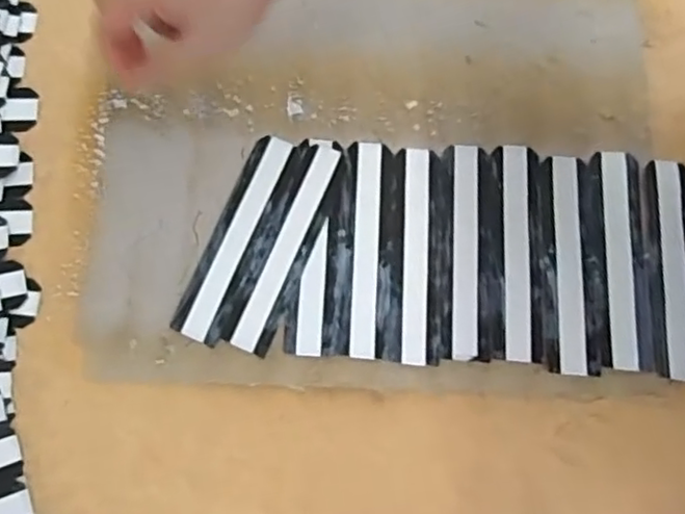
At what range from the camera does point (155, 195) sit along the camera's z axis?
41.7 centimetres

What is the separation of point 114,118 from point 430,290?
9.24 inches

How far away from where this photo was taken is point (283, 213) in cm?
42.2

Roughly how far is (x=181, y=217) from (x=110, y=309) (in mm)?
73

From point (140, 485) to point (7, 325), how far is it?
126 millimetres

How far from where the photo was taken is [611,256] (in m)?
0.44

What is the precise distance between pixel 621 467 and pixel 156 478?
27.5 centimetres

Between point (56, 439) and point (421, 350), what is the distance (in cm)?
22.6

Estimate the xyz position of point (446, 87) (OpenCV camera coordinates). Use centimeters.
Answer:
(6.9, -11.5, 45.6)

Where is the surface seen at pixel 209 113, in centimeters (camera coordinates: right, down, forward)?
(-8.9, -9.5, 43.0)

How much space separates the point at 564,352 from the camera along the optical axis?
426 mm

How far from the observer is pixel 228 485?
0.39 meters

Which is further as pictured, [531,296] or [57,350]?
[531,296]

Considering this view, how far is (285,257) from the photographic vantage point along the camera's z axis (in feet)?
1.36

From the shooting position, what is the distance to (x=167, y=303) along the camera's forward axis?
40.3 cm

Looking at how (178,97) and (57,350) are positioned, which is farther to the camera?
(178,97)

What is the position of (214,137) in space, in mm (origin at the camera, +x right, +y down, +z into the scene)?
(-85, -79, 429)

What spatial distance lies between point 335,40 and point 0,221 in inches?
9.91

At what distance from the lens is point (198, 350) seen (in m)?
0.40

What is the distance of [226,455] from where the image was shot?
0.39 m

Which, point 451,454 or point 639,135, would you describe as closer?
point 451,454
